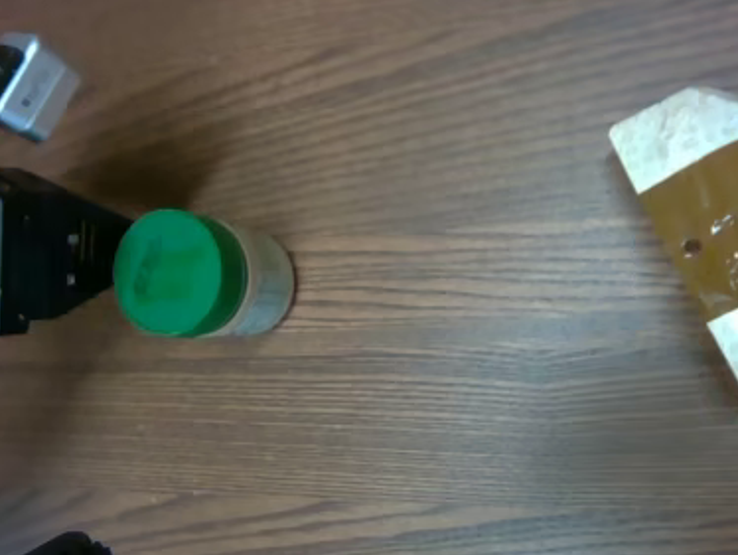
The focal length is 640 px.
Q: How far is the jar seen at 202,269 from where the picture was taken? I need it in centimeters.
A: approx. 32.5 cm
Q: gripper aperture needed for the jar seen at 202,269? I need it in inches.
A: approx. 2.4 in
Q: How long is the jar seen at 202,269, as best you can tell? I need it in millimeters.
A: approx. 97 mm
